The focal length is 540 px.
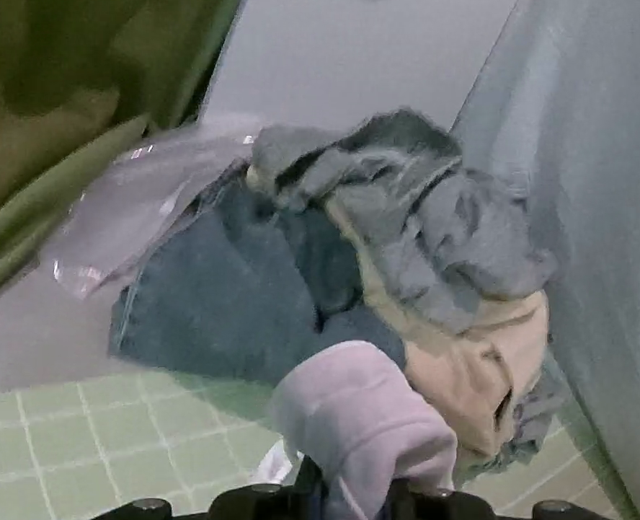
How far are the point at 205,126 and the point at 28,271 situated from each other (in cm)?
26.7

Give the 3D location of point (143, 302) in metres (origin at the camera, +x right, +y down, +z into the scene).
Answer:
(-0.131, 0.029, 0.380)

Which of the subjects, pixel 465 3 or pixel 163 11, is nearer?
pixel 163 11

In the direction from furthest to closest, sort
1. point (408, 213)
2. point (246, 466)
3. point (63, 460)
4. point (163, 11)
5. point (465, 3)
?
1. point (465, 3)
2. point (163, 11)
3. point (408, 213)
4. point (246, 466)
5. point (63, 460)

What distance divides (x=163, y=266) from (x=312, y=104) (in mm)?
343

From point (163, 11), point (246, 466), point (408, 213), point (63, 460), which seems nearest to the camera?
point (63, 460)

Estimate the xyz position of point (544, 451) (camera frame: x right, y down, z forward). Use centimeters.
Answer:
(24.6, 20.8, 52.2)

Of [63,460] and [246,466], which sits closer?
[63,460]

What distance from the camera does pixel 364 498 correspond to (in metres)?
0.106

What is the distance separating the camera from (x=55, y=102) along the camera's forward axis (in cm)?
49.8

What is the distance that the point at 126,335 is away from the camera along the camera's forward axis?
375 mm

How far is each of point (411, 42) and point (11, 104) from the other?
0.490 m

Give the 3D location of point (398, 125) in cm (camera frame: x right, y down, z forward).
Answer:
(7.1, -12.5, 47.9)

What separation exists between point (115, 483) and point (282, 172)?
0.275m

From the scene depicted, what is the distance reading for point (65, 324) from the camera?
37.8 centimetres

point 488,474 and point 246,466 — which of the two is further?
point 488,474

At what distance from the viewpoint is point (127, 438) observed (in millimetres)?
330

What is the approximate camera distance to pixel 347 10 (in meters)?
0.589

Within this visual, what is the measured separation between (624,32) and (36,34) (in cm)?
65.5

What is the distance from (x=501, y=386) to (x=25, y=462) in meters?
0.363

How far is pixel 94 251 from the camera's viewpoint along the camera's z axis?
0.437 meters

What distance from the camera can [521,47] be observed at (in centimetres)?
68.5

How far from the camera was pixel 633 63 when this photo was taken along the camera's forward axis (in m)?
0.530
